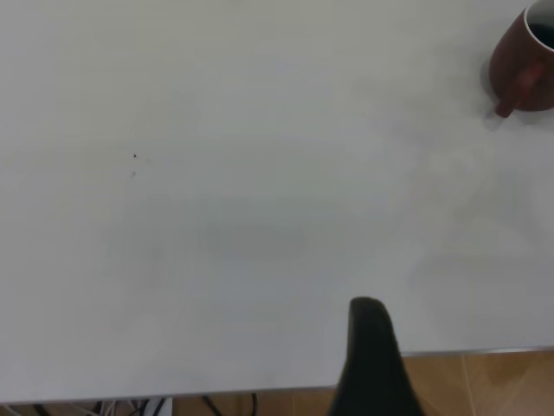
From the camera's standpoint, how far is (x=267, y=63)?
595 mm

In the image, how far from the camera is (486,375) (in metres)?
1.306

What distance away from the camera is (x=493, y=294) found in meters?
0.486

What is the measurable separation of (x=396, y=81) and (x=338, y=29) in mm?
97

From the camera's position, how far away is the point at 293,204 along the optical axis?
1.705 feet

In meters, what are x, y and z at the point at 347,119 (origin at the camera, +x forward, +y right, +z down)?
(0.566, 0.069, -0.102)

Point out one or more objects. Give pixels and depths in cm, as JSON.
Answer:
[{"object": "cup", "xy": [523, 56], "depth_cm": 52.5}]

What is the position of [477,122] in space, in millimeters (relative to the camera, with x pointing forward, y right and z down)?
(569, 207, -98)

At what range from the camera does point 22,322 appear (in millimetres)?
464

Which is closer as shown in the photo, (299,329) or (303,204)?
(299,329)

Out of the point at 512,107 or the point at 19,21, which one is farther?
the point at 19,21

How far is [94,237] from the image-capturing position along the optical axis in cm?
49.9

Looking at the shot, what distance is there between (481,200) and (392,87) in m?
0.159

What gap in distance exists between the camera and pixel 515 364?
132.1cm

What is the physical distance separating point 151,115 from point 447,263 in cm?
33.4

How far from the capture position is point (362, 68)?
0.597 meters

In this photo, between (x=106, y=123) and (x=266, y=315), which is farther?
(x=106, y=123)

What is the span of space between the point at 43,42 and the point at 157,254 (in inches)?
11.61
